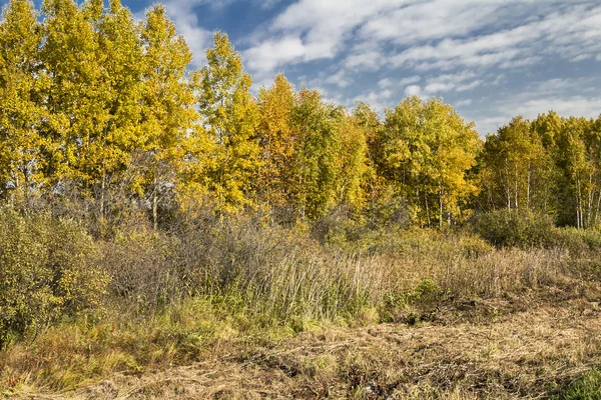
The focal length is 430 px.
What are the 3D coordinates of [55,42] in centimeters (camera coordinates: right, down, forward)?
(-890, -573, 1560)

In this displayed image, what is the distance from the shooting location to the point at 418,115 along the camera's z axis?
101 feet

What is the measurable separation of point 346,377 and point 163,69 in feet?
51.9

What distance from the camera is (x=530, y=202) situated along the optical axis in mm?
31500

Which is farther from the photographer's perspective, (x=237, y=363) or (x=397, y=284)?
(x=397, y=284)

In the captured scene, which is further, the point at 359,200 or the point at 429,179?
the point at 429,179

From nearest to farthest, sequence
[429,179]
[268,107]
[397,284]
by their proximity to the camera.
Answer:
[397,284] → [268,107] → [429,179]

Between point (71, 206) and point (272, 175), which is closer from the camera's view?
point (71, 206)

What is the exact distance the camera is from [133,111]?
637 inches

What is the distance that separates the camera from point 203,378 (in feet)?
18.0

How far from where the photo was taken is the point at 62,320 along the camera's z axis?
6578mm

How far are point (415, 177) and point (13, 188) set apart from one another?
23467 millimetres

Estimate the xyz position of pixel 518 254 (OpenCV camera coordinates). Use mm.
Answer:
(6297, 1578, 12414)

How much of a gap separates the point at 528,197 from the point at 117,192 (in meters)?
26.7

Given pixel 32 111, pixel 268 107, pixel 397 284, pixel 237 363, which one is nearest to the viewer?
pixel 237 363

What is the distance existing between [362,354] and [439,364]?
1.07 meters

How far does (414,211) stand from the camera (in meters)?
28.2

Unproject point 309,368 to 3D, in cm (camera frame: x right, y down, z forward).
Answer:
(11, 220, 560)

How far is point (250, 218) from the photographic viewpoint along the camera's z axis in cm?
1256

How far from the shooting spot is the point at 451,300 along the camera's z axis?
30.5 feet

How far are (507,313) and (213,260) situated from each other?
593cm

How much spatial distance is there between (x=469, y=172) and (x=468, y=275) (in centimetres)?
2877

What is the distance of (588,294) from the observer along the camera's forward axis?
365 inches
